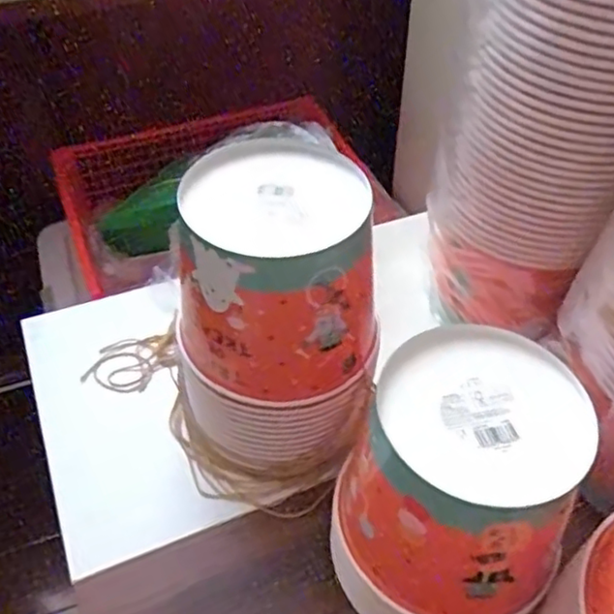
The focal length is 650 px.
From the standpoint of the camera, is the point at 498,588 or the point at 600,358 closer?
the point at 498,588

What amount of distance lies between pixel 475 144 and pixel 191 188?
0.246 meters

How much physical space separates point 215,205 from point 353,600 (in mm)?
298

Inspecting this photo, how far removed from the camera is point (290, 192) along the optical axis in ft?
1.495

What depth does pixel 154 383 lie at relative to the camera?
616 mm

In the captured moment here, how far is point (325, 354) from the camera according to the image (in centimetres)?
46.4

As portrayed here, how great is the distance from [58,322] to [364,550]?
386 millimetres

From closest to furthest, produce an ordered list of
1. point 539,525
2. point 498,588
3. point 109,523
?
1. point 539,525
2. point 498,588
3. point 109,523

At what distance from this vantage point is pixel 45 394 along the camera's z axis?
0.602m

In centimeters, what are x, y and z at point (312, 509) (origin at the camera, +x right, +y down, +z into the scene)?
(0.5, 16.7, 53.9)

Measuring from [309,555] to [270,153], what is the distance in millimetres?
309

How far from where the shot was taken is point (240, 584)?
49.5 cm

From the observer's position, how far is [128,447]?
574 millimetres

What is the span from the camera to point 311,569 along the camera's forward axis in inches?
19.74

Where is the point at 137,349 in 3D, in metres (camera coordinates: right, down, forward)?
(-0.164, 0.041, 0.636)

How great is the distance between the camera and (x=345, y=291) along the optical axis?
0.442 metres

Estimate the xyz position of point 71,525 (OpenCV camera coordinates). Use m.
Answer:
(-0.184, 0.171, 0.521)

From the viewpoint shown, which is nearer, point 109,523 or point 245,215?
point 245,215

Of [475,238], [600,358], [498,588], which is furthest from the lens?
[475,238]

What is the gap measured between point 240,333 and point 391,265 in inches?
13.84

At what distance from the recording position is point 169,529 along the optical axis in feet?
1.718

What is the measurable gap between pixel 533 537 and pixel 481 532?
3.3 centimetres
